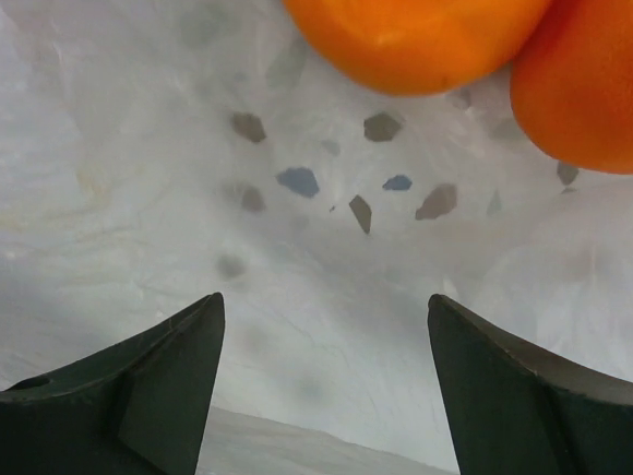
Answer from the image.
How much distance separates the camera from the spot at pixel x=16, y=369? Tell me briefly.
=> Somewhere near 25.2 cm.
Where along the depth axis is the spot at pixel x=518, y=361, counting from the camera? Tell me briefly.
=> About 8.4 cm.
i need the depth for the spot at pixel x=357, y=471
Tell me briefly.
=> Roughly 24.1 cm.
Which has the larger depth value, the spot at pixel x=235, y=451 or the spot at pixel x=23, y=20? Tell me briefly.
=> The spot at pixel x=235, y=451, it's more distant.
